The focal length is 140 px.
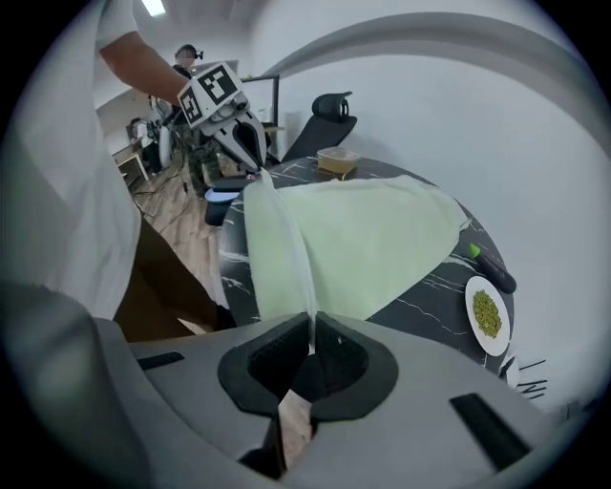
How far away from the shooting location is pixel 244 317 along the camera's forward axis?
14.9cm

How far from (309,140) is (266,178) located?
2.195ft

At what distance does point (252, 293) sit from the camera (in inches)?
6.64

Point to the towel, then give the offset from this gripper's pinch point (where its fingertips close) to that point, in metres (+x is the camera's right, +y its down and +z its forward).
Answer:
(371, 240), offset (0.112, -0.058, 0.130)

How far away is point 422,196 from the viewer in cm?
37.5

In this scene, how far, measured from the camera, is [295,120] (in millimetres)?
1326

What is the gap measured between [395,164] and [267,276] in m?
0.907

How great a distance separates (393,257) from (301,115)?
170.4 cm

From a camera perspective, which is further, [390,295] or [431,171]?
[431,171]

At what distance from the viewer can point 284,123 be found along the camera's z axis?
4.989ft

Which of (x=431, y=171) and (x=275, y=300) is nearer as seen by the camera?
(x=275, y=300)

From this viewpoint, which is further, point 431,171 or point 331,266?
point 431,171

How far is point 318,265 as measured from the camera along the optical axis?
0.198 m

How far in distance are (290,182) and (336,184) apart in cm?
12.1

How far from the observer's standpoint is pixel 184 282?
0.318 m

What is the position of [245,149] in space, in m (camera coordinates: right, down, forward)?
(-0.118, -0.170, 0.221)

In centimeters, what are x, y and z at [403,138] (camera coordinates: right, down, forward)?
(49.6, -56.4, 59.2)

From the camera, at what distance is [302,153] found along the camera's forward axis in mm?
750
